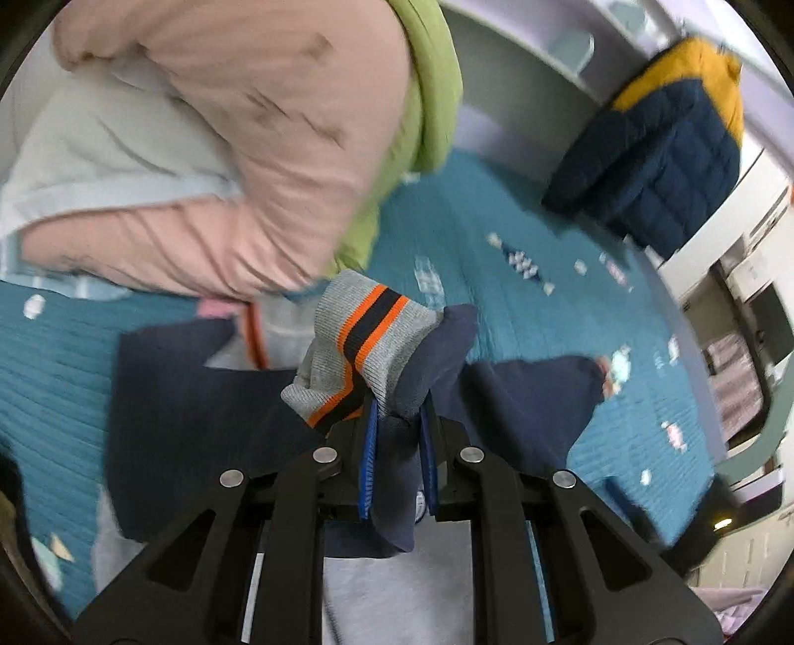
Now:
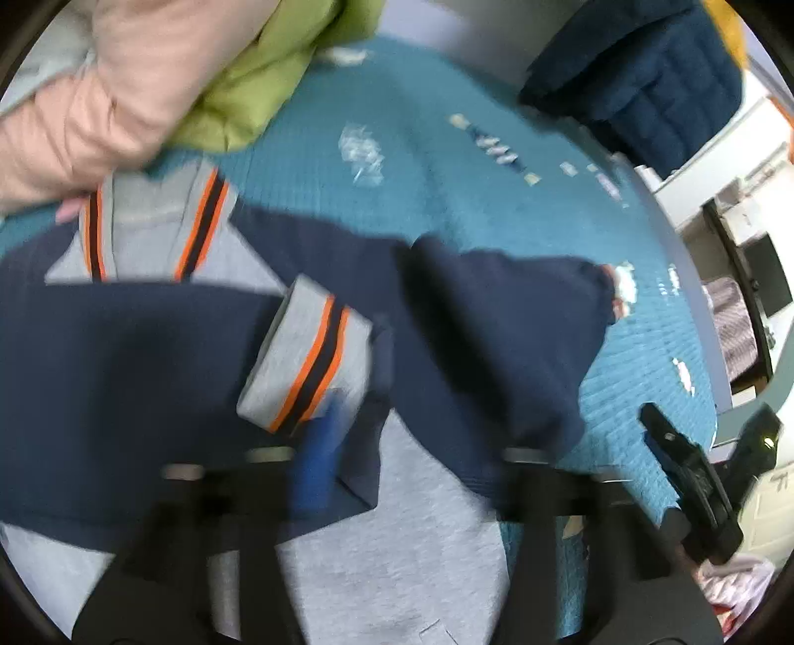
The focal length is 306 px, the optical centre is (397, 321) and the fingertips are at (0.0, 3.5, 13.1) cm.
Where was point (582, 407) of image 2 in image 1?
[571, 463]
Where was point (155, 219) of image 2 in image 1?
[300, 333]
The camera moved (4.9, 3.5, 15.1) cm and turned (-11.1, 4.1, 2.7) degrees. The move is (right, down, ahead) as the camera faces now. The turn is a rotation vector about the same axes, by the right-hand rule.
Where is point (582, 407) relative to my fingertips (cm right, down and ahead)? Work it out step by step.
Match in image 1: (571, 463)
Lens distortion: too large to triangulate
Depth by eye ≈ 27.3 cm
Right of the camera ≈ 19.8 cm
Down from the camera ≈ 9.2 cm
Offset = (right, down, depth) - fingertips = (19.8, 9.2, 27.3) - (0.0, 3.5, 13.1) = (19.8, 5.7, 14.2) cm
Would the fingertips close on that exact spot? no
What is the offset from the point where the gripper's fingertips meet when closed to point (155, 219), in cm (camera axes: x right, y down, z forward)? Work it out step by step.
Match in image 1: (300, 333)
Lens distortion: too large to triangulate
Depth by eye ≈ 16.2 cm
Right of the camera ≈ -17.7 cm
Down from the camera ≈ -7.4 cm
Offset = (right, down, depth) - fingertips = (-17.7, -7.4, 16.2) - (0.0, 3.5, 13.1) = (-17.7, -10.9, 3.1) cm
Would the fingertips close on that exact spot? no
